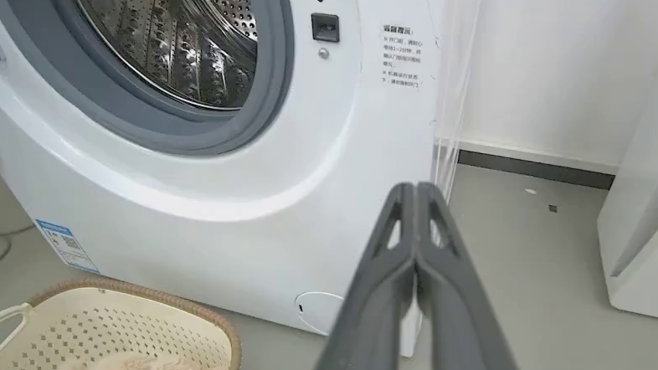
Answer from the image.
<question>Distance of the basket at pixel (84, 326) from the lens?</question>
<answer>62.7 cm</answer>
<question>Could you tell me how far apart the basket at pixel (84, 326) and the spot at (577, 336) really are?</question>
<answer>72.0 cm</answer>
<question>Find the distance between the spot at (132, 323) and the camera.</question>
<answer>61.2 cm</answer>
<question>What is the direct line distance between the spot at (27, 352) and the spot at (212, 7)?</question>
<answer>53.5 cm</answer>
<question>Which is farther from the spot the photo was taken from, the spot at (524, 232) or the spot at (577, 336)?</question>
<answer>the spot at (524, 232)</answer>
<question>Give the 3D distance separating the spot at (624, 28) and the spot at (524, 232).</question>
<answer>42.3 cm</answer>
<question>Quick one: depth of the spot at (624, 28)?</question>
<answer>63.7 cm</answer>
